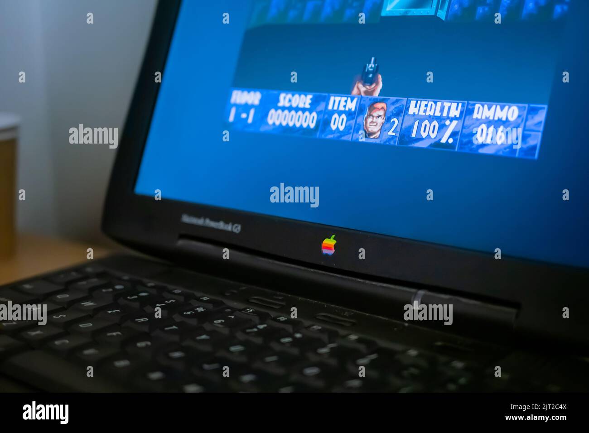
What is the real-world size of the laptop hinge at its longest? Around 17.5cm.
